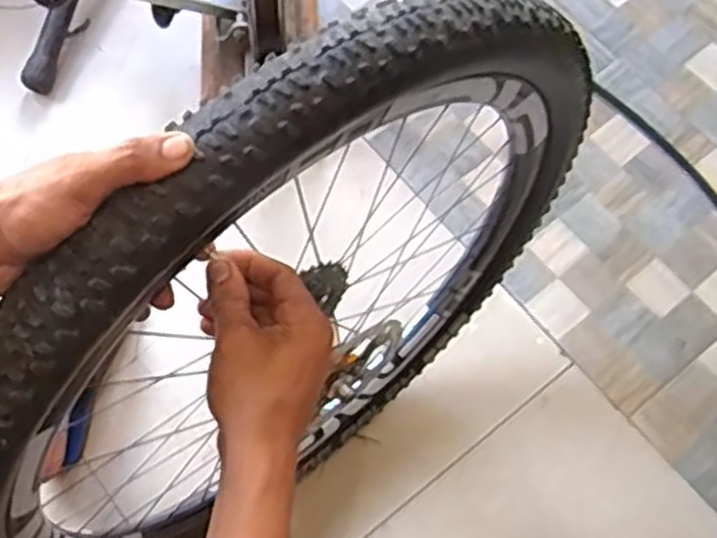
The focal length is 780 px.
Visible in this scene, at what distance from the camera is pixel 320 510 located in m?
1.00

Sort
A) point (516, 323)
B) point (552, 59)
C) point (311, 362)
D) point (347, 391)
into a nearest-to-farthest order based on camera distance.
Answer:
1. point (311, 362)
2. point (552, 59)
3. point (347, 391)
4. point (516, 323)

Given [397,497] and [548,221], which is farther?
[548,221]

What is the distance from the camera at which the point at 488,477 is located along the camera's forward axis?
1.03 metres

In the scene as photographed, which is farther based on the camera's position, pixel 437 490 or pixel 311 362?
pixel 437 490

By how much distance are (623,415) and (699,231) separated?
11.53 inches

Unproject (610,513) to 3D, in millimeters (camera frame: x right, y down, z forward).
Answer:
(320, 314, 1034)

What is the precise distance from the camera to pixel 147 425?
100.6 cm

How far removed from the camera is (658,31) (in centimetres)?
129.2

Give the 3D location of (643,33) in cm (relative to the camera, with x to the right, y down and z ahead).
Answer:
(44.2, -37.0, 128.9)

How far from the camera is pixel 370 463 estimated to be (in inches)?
40.60

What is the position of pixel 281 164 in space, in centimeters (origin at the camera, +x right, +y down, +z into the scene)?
(-4.3, -5.8, 43.0)

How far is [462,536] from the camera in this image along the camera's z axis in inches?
39.25

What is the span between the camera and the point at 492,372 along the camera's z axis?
1.08 meters

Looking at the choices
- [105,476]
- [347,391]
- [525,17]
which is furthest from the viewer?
[105,476]

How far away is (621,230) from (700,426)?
0.937 feet

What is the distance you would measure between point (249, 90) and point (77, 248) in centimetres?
12.5

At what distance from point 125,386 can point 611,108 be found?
0.83 metres

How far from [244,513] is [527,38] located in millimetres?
359

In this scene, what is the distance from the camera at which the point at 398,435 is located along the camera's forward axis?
3.441ft

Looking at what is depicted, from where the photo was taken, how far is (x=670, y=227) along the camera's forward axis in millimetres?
1168

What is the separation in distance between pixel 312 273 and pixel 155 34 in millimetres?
694

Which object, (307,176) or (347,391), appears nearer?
(347,391)
